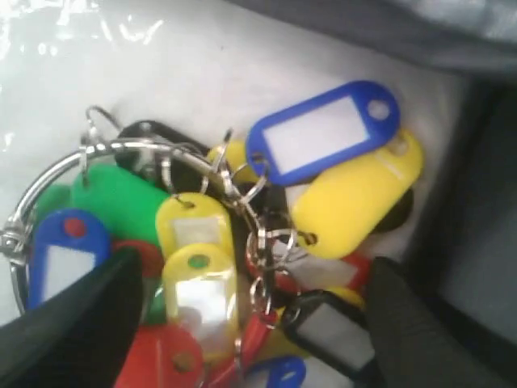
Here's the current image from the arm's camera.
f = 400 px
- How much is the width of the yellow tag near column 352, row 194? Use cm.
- 2.0 cm
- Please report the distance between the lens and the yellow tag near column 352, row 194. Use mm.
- 110 mm
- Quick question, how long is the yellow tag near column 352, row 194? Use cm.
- 4.3 cm
